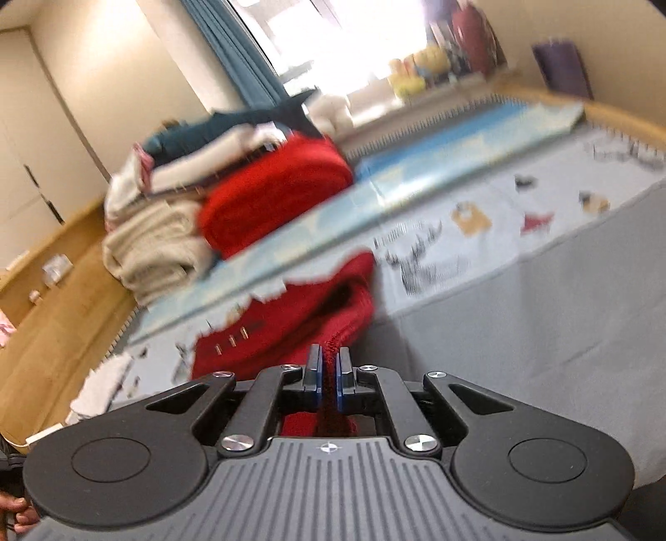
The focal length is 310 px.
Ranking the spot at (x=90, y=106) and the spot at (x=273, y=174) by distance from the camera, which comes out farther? the spot at (x=90, y=106)
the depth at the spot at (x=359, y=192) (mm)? 967 millimetres
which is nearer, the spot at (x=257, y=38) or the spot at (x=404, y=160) the spot at (x=404, y=160)
